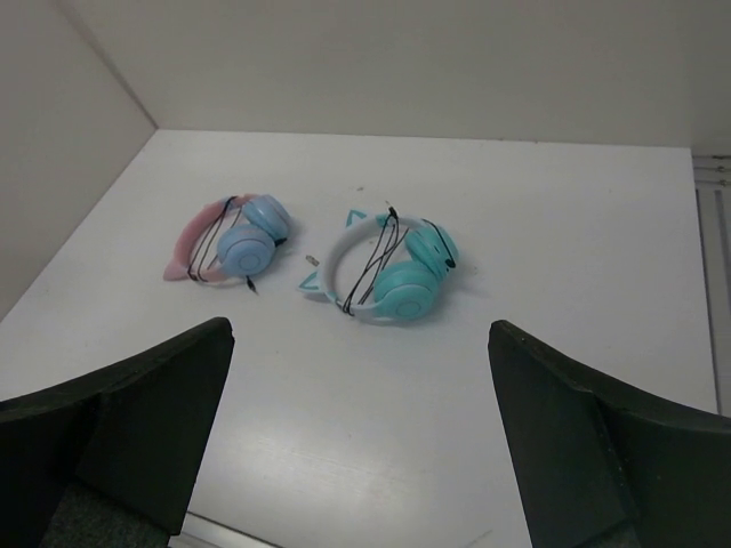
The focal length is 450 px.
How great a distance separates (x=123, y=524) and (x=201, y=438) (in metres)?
0.038

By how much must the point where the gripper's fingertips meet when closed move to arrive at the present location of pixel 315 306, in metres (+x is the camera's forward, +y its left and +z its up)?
(0.530, 0.084, -0.035)

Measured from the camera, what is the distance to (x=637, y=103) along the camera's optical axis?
0.673 m

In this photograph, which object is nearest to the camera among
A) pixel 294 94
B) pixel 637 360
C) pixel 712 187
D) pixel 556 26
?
pixel 637 360

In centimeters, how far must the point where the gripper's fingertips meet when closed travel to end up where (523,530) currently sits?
43.8

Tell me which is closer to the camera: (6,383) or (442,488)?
(442,488)

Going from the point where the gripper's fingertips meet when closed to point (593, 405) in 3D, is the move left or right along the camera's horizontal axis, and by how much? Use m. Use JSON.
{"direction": "right", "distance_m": 0.044}

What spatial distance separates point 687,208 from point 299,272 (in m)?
0.589

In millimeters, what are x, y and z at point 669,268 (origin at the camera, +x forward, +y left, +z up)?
(600, -398, 3)

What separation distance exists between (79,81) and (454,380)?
0.917m

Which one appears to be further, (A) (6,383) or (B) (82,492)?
(A) (6,383)

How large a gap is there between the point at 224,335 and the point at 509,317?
0.517 metres

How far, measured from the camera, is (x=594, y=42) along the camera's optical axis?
2.024 ft

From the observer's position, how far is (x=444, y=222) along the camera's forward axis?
721 mm

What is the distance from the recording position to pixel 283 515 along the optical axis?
52.2cm

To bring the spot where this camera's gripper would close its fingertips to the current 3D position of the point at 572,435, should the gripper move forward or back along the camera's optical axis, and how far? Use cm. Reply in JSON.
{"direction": "back", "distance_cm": 6.3}

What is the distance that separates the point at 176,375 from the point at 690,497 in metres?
0.103

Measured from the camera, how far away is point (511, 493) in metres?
0.489

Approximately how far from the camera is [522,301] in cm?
61.5

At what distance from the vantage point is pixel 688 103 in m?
0.649

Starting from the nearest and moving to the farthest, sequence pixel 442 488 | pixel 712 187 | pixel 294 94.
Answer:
pixel 442 488
pixel 712 187
pixel 294 94

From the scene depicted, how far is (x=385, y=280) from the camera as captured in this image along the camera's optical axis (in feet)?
1.963

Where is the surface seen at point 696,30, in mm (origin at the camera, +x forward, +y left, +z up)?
(570, -412, 309)

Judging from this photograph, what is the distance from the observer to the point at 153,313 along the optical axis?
0.736m

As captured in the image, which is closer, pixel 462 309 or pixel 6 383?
pixel 462 309

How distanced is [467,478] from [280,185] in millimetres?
600

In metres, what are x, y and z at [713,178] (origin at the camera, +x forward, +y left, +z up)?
(0.684, -0.521, 0.142)
